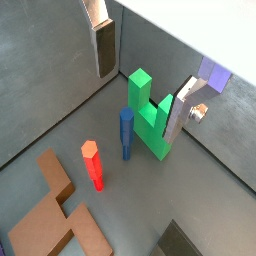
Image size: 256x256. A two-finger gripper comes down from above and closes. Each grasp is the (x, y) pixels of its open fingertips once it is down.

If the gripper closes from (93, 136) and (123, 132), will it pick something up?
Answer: No

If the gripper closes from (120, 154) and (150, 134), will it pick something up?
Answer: No

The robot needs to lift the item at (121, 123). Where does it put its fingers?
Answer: [[113, 129], [139, 130]]

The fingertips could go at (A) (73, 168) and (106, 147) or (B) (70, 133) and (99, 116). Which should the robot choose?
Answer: A

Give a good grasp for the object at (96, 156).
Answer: [[78, 170], [106, 157]]

